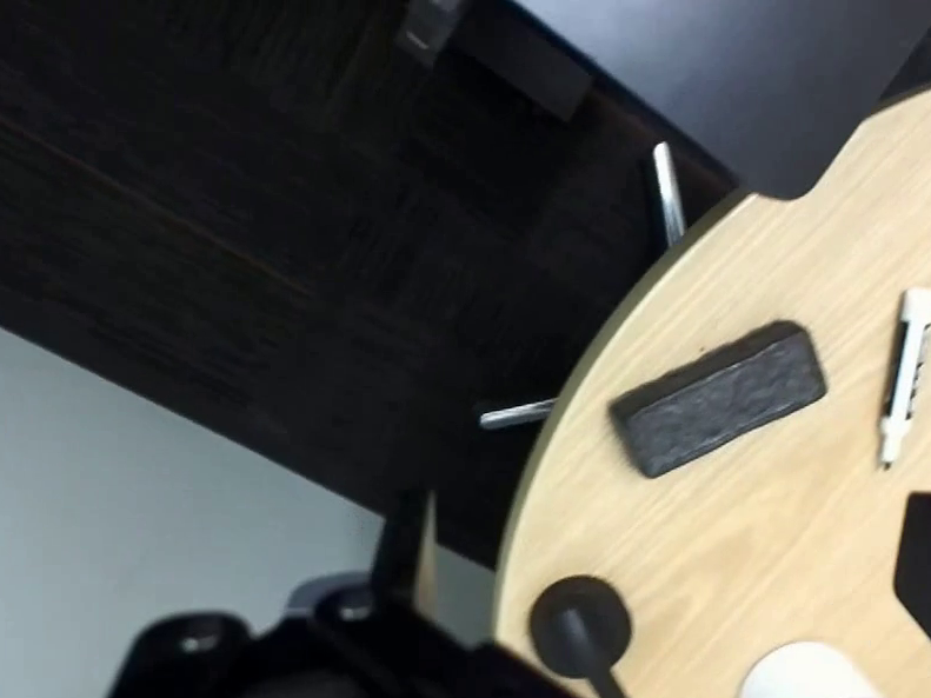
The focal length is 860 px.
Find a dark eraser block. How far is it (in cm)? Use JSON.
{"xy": [724, 401], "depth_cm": 52.0}
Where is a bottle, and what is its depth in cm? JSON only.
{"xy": [799, 678], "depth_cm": 59.3}
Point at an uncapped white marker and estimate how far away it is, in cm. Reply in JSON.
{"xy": [905, 366], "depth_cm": 54.2}
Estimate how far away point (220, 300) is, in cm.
123.4
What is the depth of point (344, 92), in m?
1.17
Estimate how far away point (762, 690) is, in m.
0.60
